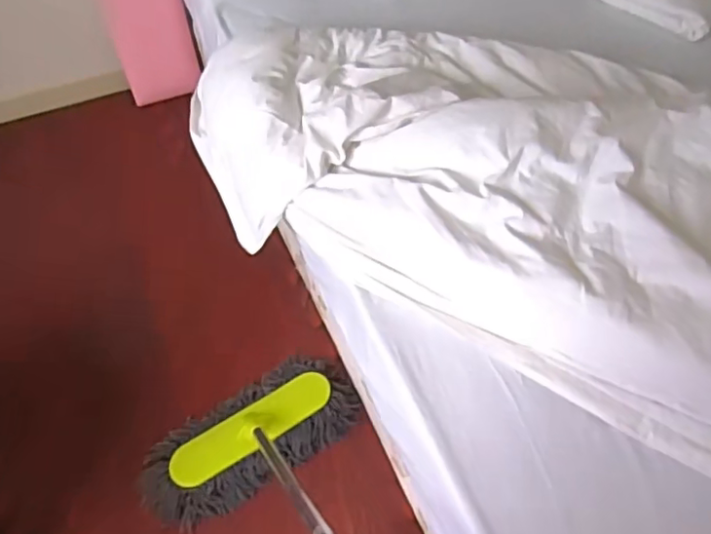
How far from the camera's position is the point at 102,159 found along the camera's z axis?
183.8 centimetres

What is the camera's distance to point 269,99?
3.478ft

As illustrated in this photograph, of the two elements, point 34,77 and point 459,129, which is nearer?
point 459,129

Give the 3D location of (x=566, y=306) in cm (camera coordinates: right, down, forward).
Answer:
(31.5, 5.8, 86.3)

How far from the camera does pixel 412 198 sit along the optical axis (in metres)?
0.919

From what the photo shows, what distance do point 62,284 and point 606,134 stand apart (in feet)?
5.183

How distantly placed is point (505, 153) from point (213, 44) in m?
0.736

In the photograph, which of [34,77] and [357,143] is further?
[34,77]

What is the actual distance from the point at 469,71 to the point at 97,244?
1.308m

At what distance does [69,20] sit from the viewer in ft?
6.590

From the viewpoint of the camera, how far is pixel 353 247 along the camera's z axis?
3.176 feet

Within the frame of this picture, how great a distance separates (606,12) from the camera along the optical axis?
1.345 metres

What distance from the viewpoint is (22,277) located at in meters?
1.810

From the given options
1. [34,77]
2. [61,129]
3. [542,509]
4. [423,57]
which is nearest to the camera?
[542,509]

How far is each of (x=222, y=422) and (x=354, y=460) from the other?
0.297 metres

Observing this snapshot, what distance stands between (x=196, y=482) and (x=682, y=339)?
3.167 feet

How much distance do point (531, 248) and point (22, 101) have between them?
1.597 m

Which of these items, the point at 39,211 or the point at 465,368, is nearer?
the point at 465,368

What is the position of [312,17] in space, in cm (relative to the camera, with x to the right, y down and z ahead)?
(-9.2, -54.8, 128.2)

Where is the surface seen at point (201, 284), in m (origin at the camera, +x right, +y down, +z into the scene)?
(-0.393, 0.042, 1.545)

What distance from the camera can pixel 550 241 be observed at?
887 mm

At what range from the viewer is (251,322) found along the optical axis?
1.494 metres

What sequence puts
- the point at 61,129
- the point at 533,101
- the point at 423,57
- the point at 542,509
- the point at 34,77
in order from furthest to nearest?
1. the point at 34,77
2. the point at 61,129
3. the point at 423,57
4. the point at 533,101
5. the point at 542,509
